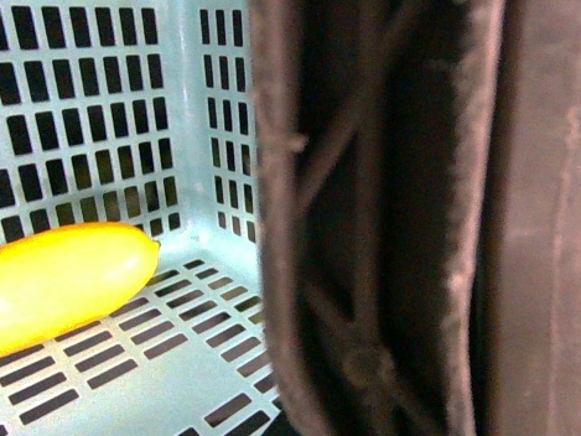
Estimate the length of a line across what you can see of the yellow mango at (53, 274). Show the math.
Physical size ≈ 5.2 cm
Edge pixels: (39, 234), (73, 329)
Size in the image = sqrt((73 - 39)^2 + (329 - 234)^2) = 101 px
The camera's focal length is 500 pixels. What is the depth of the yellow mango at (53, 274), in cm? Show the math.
Depth = focal length * physical size / size in the image = 500 * 5.2 / 101 = 25.7 cm
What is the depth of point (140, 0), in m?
0.289
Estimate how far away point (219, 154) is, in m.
0.327
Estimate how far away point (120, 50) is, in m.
0.289
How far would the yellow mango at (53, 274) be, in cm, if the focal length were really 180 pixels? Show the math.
Depth = focal length * physical size / size in the image = 180 * 5.2 / 101 = 9.3 cm
